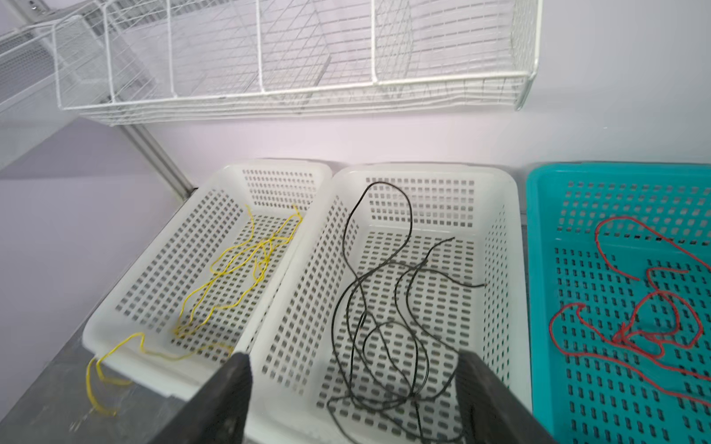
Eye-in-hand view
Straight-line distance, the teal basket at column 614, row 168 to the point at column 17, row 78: eighty-nine centimetres.
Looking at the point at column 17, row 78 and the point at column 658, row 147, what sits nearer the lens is the point at column 658, row 147.
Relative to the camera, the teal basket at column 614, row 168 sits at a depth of thirty-six centimetres.
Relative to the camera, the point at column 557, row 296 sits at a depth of thirty-nine centimetres.
